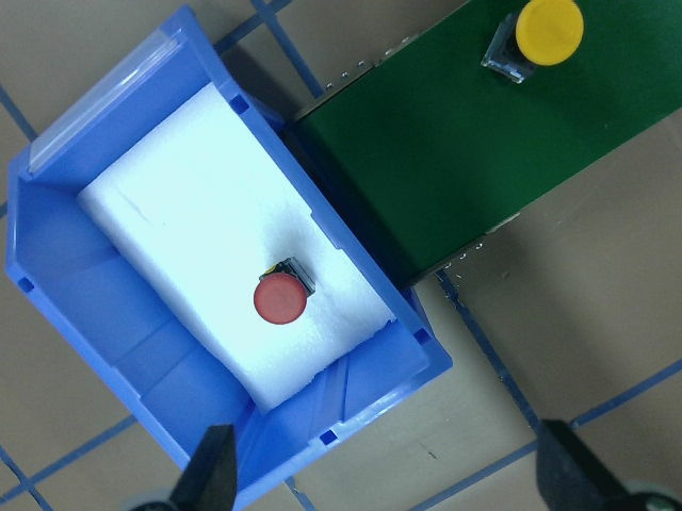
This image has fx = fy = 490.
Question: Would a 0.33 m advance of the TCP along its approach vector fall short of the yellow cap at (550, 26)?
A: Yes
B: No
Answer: B

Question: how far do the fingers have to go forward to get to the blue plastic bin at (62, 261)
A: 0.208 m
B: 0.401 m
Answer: A

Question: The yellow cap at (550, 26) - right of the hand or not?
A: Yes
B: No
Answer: A

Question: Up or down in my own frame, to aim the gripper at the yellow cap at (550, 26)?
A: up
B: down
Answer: A

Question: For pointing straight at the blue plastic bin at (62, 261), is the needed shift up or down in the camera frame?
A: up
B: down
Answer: A

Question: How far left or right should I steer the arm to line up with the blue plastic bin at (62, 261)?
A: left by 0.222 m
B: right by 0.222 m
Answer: A

